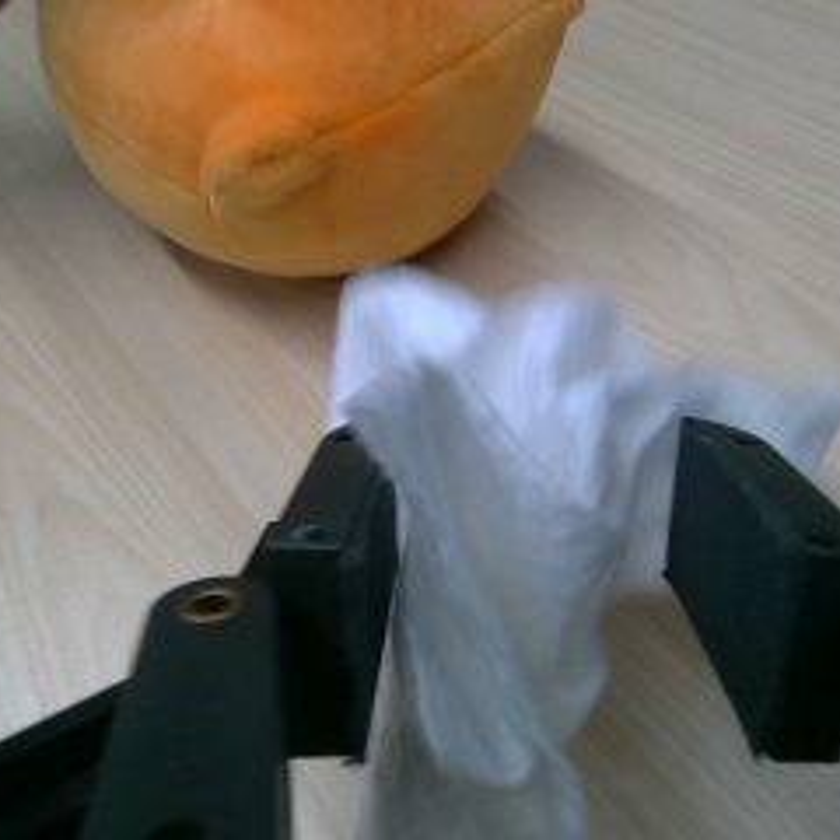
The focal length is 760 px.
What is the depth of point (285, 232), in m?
0.19
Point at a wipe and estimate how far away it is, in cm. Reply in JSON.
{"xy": [502, 684], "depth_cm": 9.2}
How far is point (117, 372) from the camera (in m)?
0.21
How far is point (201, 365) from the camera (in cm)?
21.3
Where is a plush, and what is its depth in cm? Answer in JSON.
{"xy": [299, 131], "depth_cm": 16.9}
